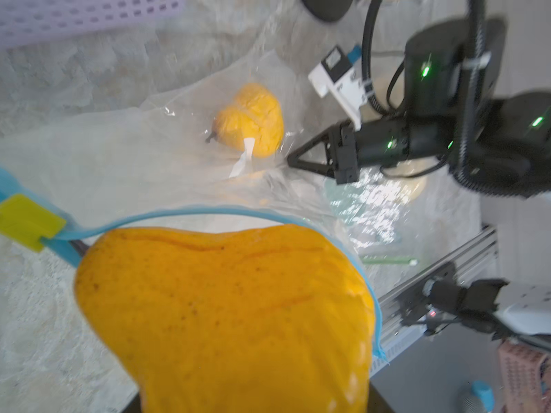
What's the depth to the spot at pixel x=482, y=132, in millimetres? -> That's 247 mm.
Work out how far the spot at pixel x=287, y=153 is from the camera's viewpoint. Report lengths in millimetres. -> Around 366 mm.
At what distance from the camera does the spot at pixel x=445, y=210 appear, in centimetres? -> About 56.8 cm from the camera.
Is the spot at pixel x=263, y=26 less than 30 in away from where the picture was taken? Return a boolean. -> true
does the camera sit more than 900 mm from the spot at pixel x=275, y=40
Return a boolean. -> false
